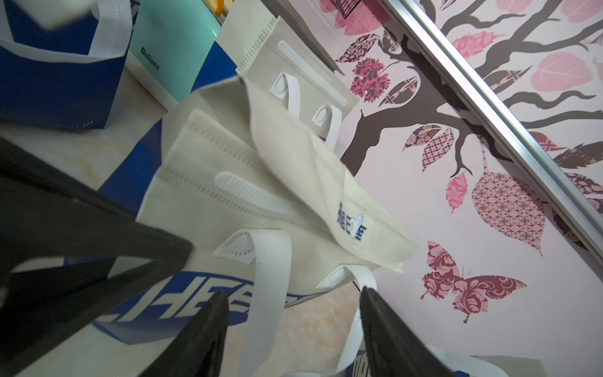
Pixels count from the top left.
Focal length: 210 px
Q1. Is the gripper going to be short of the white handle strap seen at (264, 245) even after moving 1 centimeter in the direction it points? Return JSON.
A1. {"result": true}

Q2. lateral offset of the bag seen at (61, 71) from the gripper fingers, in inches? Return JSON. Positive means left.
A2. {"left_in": 10}

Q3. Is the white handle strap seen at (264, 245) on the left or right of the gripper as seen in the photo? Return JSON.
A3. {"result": "left"}

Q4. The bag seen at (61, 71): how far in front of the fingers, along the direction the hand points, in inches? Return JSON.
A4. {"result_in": 7}

